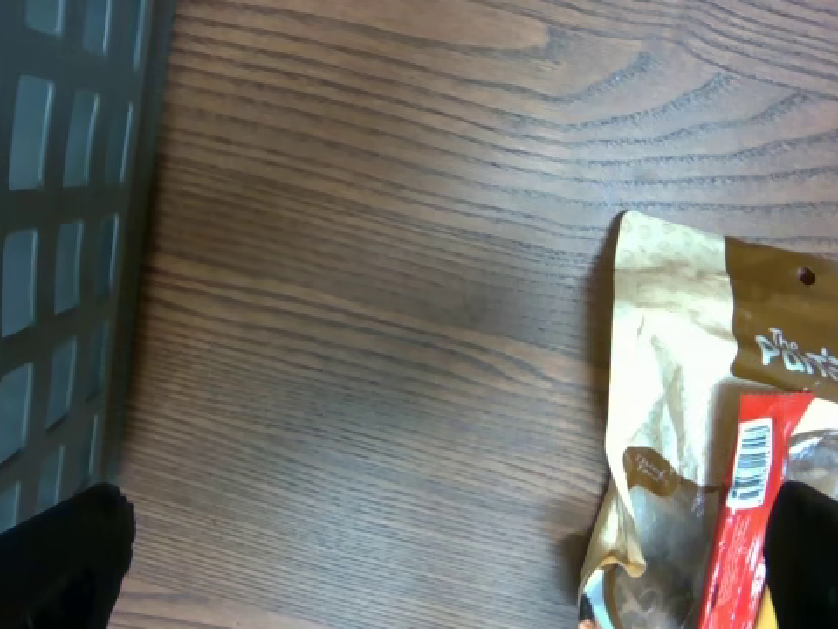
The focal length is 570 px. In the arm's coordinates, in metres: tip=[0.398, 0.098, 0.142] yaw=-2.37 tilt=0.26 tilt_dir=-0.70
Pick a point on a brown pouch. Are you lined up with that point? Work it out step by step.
Brown pouch: at (746, 317)
Going straight down, the gripper lands at: (445, 326)
Error right in the image ≈ 0.114 m
Error up in the image ≈ 0.011 m
Image right, in the arm's axes = (cos(yaw), sin(yaw)) = (cos(-2.37), sin(-2.37)) = (-0.717, -0.697)
Image up, in the arm's axes = (-sin(yaw), cos(yaw)) = (0.697, -0.717)
Move = error right · image right + error up · image up = 0.114 · (-0.717, -0.697) + 0.011 · (0.697, -0.717) = (-0.074, -0.087) m
Target = tip + move = (0.398, 0.098) + (-0.074, -0.087) = (0.324, 0.011) m
Length of the move = √((-0.074)² + (-0.087)²) = 0.114 m
Lined up (within 0.02 m)? 0.114 ≥ 0.02, so no
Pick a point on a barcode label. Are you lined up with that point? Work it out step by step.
Barcode label: at (755, 434)
Going straight down, the gripper lands at: (445, 326)
Error right in the image ≈ 0.110 m
Error up in the image ≈ -0.027 m
Image right, in the arm's axes = (cos(yaw), sin(yaw)) = (cos(-2.37), sin(-2.37)) = (-0.717, -0.697)
Image up, in the arm's axes = (-sin(yaw), cos(yaw)) = (0.697, -0.717)
Move = error right · image right + error up · image up = 0.110 · (-0.717, -0.697) + (-0.027) · (0.697, -0.717) = (-0.098, -0.057) m
Target = tip + move = (0.398, 0.098) + (-0.098, -0.057) = (0.300, 0.041) m
Length of the move = √((-0.098)² + (-0.057)²) = 0.113 m
Lined up (within 0.02 m)? 0.113 ≥ 0.02, so no
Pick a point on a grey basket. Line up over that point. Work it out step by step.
Grey basket: at (18, 88)
Going straight down, the gripper lands at: (445, 326)
Error right in the image ≈ -0.106 m
Error up in the image ≈ 0.079 m
Image right, in the arm's axes = (cos(yaw), sin(yaw)) = (cos(-2.37), sin(-2.37)) = (-0.717, -0.697)
Image up, in the arm's axes = (-sin(yaw), cos(yaw)) = (0.697, -0.717)
Move = error right · image right + error up · image up = -0.106 · (-0.717, -0.697) + 0.079 · (0.697, -0.717) = (0.131, 0.017) m
Target = tip + move = (0.398, 0.098) + (0.131, 0.017) = (0.529, 0.115) m
Length of the move = √(0.131² + 0.017²) = 0.132 m
Lined up already (within 0.02 m)? 0.132 ≥ 0.02, so no
